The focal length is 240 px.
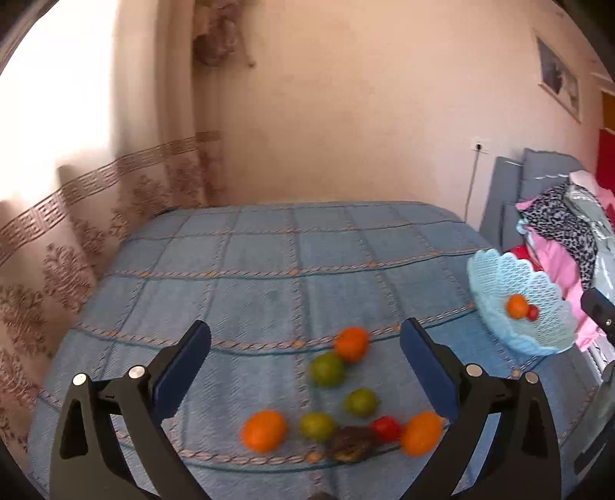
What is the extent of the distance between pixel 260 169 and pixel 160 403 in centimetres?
121.0

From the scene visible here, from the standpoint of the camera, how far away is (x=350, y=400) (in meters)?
0.179

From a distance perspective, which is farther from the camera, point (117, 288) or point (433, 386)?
point (117, 288)

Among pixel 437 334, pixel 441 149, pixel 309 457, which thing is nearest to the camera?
pixel 309 457

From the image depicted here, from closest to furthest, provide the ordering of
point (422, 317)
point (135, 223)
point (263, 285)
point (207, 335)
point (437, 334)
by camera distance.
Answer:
point (207, 335) < point (437, 334) < point (422, 317) < point (263, 285) < point (135, 223)

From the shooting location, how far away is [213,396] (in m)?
0.189

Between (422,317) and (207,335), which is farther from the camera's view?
(422,317)

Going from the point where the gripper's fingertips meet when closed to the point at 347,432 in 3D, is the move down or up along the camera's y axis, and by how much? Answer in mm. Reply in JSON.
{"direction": "down", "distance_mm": 106}

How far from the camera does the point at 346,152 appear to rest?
44.13 inches

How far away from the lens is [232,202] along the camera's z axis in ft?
4.055

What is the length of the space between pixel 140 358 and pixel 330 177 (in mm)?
1160

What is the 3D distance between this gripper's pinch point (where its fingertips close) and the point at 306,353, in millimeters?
135

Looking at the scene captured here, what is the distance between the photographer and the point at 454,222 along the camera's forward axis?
49.5cm

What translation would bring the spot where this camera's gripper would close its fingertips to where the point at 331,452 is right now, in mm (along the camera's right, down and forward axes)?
(21, 122, 7)

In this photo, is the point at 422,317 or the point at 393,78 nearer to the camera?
the point at 422,317

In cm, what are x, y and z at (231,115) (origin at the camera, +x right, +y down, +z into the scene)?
(-36.4, -68.2, 98.4)

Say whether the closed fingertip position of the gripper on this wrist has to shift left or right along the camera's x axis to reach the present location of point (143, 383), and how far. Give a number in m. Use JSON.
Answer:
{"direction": "left", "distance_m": 0.054}

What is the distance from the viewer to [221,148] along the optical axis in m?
1.062

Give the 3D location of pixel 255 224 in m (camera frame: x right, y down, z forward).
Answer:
(-0.104, -0.063, 0.490)

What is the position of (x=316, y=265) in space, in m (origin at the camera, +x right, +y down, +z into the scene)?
(0.019, 0.018, 0.375)

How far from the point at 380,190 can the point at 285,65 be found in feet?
2.752

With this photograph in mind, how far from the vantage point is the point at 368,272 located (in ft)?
1.177

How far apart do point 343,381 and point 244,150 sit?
1146 mm

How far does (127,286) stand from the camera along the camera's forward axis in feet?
0.999

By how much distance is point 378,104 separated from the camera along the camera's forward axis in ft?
3.224

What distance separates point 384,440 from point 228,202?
127.0cm

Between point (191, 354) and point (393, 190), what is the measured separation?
1.339 meters
